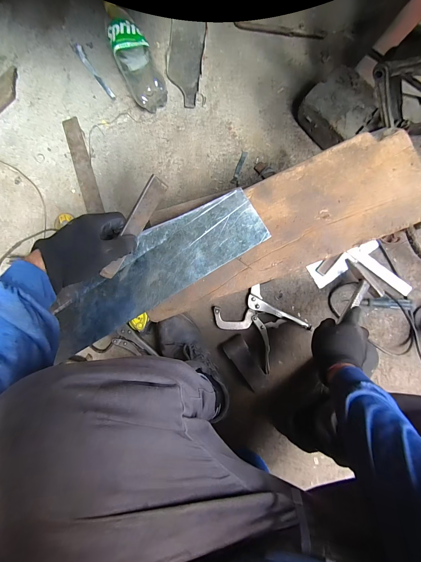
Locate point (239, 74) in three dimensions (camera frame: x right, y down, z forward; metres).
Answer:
(0.085, -0.608, 0.721)

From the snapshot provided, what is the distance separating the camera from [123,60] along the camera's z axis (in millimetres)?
704

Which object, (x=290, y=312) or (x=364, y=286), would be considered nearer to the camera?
(x=364, y=286)

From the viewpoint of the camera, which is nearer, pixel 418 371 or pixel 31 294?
pixel 31 294

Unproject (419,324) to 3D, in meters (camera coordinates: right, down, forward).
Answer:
(0.528, 0.110, 0.618)

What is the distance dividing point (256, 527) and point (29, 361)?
31.7 centimetres

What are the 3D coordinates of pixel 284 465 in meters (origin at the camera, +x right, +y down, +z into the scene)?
(0.194, 0.480, 0.640)

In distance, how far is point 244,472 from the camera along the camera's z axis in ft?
1.03

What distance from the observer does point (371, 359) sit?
585 millimetres

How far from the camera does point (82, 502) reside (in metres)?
0.18

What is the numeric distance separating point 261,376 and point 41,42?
125.1 cm

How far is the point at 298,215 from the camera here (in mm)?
384

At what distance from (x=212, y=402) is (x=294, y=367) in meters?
0.30

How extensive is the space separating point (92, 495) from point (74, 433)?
0.161 feet

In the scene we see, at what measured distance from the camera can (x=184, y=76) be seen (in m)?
0.73

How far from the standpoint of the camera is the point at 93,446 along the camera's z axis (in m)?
0.19

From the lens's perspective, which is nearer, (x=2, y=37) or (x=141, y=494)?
(x=141, y=494)

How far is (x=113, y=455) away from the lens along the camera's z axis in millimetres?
203

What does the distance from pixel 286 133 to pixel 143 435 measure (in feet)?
2.55

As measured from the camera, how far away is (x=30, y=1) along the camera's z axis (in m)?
0.79

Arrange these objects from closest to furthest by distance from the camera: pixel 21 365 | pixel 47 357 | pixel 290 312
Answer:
1. pixel 21 365
2. pixel 47 357
3. pixel 290 312

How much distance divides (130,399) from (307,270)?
56.0 cm

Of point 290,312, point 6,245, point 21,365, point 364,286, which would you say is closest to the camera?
point 21,365
